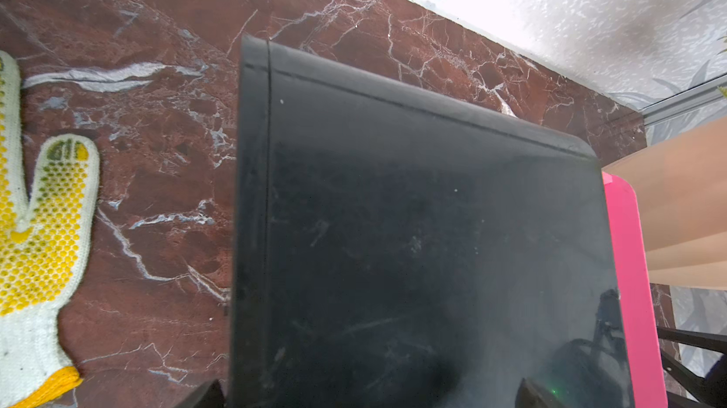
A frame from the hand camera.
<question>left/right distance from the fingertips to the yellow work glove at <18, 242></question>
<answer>left: 22.0 cm</answer>
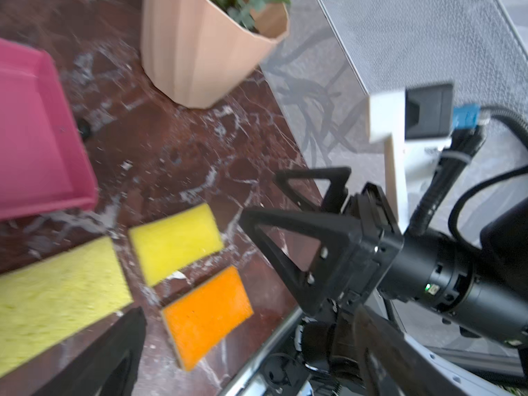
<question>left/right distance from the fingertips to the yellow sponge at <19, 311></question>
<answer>left: 20.9 cm</answer>
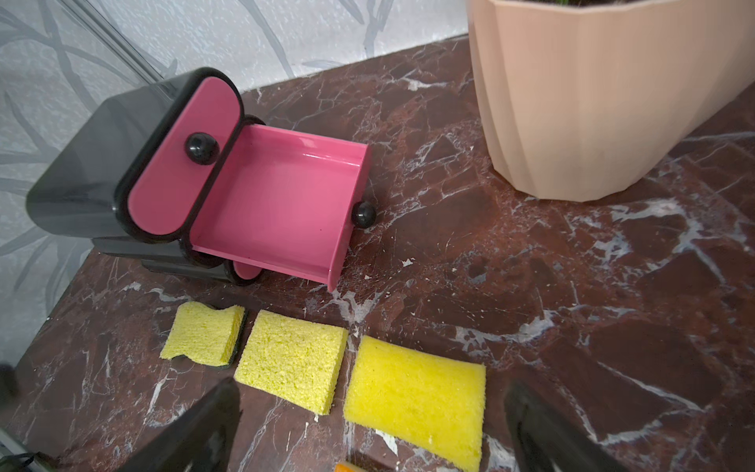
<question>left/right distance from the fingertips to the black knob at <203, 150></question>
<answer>left: 16.7 cm</answer>
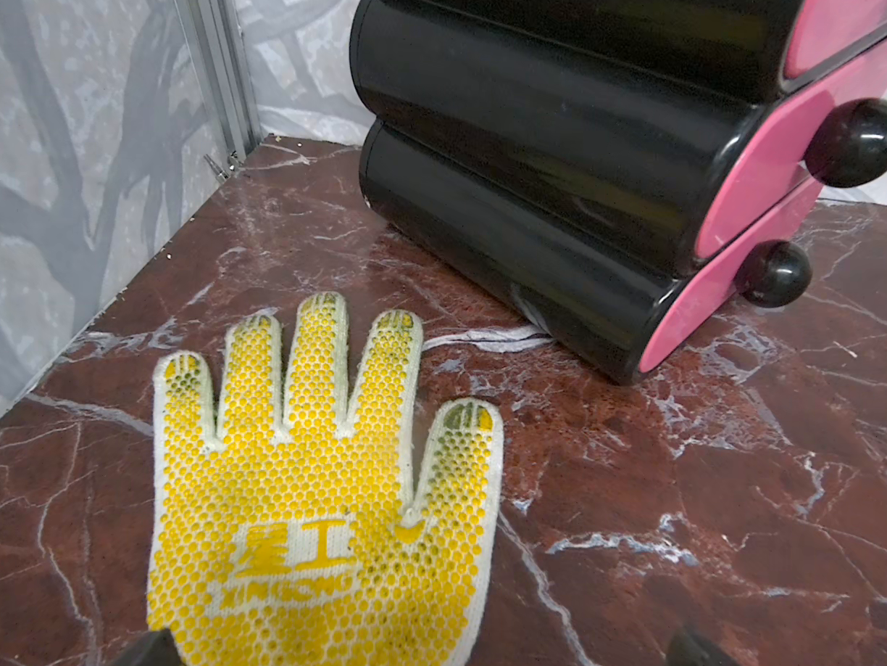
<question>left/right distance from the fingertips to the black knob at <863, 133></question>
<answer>right: 16.8 cm</answer>
